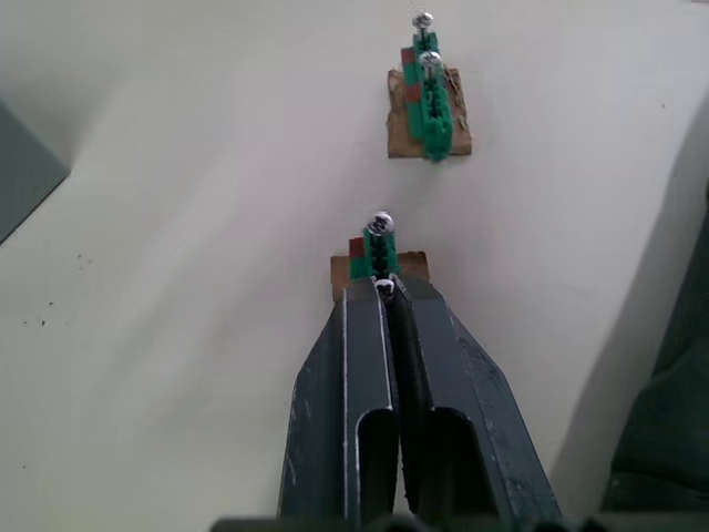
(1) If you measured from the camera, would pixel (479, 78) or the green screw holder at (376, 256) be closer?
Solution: green screw holder at (376, 256)
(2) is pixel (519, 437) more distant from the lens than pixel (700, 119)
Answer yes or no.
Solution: no
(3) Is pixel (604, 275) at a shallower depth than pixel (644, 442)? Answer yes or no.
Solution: no
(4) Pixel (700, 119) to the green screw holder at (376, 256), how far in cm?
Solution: 10.9
